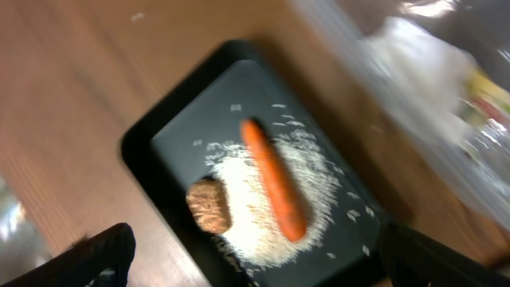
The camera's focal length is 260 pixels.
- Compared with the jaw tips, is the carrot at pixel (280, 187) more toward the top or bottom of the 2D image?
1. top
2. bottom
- 1.
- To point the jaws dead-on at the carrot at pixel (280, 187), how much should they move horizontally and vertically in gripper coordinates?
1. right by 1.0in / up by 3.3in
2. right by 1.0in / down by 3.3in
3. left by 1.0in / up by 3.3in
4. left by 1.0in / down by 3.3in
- 2.
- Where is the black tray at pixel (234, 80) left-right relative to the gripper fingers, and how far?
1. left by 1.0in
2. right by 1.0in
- 1.
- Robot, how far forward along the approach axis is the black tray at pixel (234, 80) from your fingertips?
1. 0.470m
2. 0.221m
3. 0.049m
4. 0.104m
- 2.
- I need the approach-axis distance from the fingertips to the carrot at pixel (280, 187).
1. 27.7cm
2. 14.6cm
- 2.
